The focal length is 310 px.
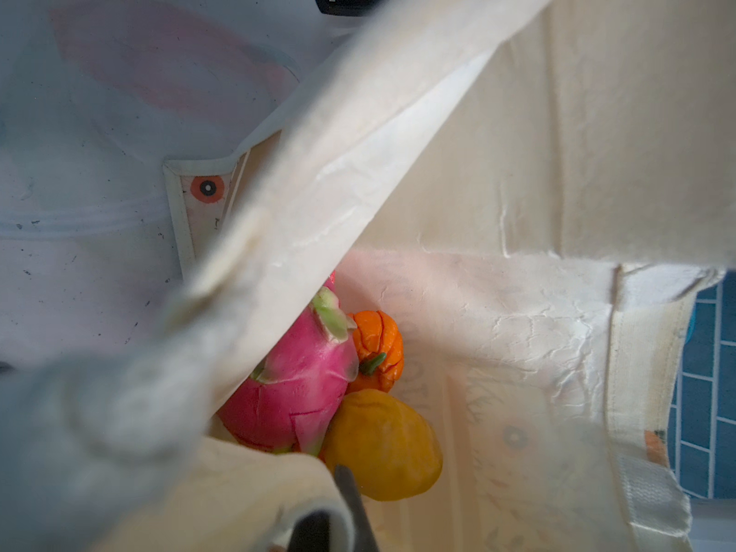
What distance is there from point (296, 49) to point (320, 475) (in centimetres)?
33.1

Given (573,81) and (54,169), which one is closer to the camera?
(573,81)

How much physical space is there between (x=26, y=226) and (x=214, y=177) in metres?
0.13

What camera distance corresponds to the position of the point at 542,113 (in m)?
0.08

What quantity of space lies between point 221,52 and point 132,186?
12.9 centimetres

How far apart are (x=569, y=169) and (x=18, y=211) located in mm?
301

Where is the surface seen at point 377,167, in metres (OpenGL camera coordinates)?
(0.001, 0.020, -0.064)

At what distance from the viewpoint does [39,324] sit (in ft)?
0.61

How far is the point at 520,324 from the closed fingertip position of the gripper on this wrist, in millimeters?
200

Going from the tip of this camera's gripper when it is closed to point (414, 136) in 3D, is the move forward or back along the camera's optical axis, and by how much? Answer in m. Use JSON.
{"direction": "back", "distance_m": 0.026}

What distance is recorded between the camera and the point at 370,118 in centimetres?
5.5

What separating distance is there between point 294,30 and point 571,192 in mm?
306

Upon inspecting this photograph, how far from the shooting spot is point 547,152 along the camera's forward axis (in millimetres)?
85

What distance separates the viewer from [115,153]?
0.700ft

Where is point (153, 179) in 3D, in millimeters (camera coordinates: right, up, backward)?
(-168, 70, -227)

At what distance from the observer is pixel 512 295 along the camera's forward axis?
0.23m

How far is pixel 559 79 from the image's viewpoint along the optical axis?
0.08m

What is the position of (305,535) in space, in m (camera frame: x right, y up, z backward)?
(-0.014, -0.055, -0.065)

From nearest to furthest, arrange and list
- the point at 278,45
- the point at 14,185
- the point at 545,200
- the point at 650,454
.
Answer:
the point at 545,200, the point at 14,185, the point at 650,454, the point at 278,45

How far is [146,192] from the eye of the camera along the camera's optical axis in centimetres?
22.4

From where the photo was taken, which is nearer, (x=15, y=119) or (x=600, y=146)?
(x=600, y=146)

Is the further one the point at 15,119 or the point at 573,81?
the point at 15,119

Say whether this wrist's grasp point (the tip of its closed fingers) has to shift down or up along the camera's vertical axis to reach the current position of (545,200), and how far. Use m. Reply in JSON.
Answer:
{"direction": "up", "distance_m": 0.076}

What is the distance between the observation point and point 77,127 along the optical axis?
0.661ft

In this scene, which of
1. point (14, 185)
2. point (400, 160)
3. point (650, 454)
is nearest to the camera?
point (400, 160)

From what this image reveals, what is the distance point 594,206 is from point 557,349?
0.616ft

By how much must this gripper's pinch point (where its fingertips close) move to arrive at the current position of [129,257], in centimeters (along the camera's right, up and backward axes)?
(-17.1, 7.2, -12.9)
